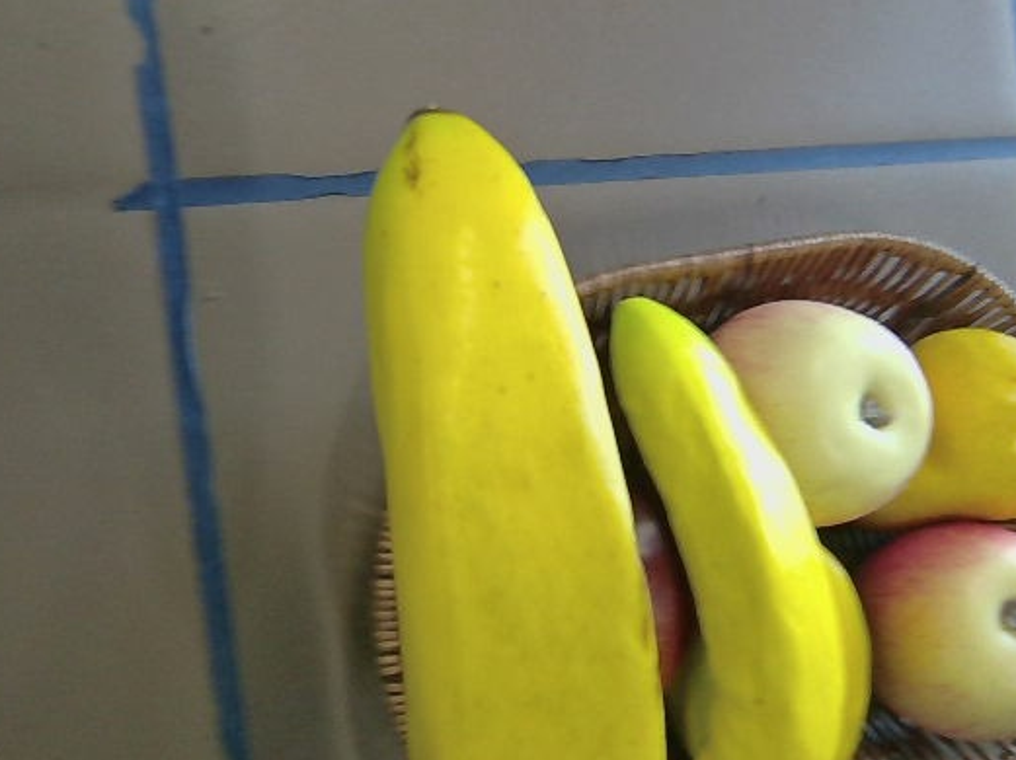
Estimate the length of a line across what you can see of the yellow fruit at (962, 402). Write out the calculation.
Physical size ≈ 7.3 cm
Edge pixels: (962, 328), (962, 517)
Size in pixels = 517 - 328 = 189 px
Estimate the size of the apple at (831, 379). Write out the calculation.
Physical size ≈ 7.5 cm
Edge pixels: (788, 301), (894, 494)
Size in pixels = √((894 - 788)² + (494 - 301)²) = 220 px
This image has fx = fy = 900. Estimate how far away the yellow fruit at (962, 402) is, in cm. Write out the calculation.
Depth = focal length × physical size / size in pixels = 900 × 7.3 / 189 = 34.8 cm
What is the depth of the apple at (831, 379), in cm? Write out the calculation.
Depth = focal length × physical size / size in pixels = 900 × 7.5 / 220 = 30.7 cm
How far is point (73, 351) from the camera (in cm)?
30.7
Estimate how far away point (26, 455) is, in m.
0.303
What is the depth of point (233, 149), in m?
0.324
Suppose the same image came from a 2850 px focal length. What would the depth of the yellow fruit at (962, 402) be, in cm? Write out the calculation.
Depth = focal length × physical size / size in pixels = 2850 × 7.3 / 189 = 110.1 cm
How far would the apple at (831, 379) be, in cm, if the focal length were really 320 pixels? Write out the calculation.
Depth = focal length × physical size / size in pixels = 320 × 7.5 / 220 = 10.9 cm
